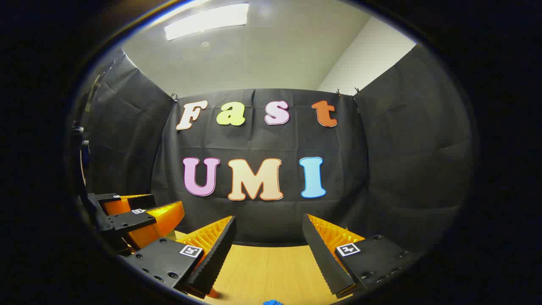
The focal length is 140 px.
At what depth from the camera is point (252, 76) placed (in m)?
1.697

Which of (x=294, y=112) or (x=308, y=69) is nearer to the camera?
(x=294, y=112)

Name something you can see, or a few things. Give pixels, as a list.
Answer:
- table [267, 271]

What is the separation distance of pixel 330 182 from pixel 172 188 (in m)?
1.167

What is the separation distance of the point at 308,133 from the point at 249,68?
5.064ft

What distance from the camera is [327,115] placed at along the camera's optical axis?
3.360 feet

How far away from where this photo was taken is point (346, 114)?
102.8 centimetres

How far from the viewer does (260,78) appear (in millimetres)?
1766

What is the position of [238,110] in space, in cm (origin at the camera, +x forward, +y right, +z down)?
(102.7, -23.0, -50.9)

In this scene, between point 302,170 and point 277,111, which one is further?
point 277,111

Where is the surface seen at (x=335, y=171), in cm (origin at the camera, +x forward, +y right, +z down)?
(89.6, 47.6, 4.2)

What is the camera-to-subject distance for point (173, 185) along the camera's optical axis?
87.9 centimetres

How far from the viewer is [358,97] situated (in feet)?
3.316

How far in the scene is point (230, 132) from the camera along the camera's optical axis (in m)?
0.981

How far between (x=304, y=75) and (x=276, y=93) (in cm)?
119.8

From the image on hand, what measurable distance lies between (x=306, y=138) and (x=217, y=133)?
0.662m

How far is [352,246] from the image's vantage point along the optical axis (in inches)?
2.58

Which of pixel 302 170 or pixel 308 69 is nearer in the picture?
pixel 302 170
